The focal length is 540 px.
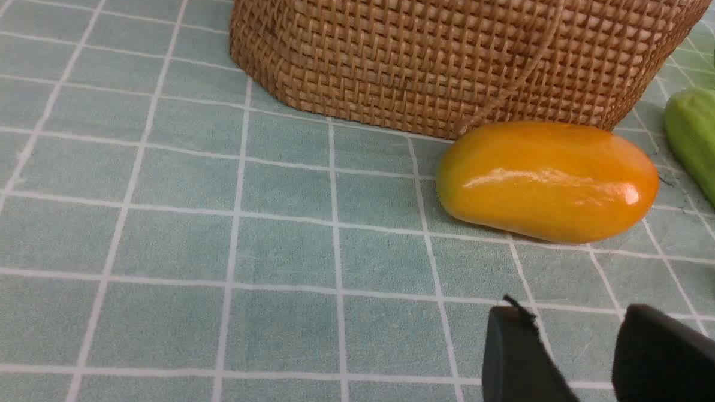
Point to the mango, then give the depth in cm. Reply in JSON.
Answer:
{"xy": [545, 181], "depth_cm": 25.9}

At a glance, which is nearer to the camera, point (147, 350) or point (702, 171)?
point (147, 350)

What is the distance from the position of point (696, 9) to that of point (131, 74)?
0.301m

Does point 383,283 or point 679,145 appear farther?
point 679,145

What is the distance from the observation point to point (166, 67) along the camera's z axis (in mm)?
329

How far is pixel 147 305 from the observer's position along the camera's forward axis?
0.217m

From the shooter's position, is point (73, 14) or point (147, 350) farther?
point (73, 14)

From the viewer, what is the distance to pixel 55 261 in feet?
0.727

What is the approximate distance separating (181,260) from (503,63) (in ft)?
0.615

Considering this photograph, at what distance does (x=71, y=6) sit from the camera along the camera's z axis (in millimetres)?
350

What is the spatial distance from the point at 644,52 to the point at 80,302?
0.286 meters

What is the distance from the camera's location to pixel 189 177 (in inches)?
10.72

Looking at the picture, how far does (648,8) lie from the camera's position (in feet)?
0.839

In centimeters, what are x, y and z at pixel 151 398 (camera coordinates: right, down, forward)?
(-7.3, 7.0, 19.2)

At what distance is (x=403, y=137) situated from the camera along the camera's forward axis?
0.330m

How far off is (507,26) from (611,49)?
58 millimetres

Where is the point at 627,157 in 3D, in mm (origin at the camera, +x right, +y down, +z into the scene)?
(136, -22, 274)

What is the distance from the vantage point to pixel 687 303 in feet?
0.977
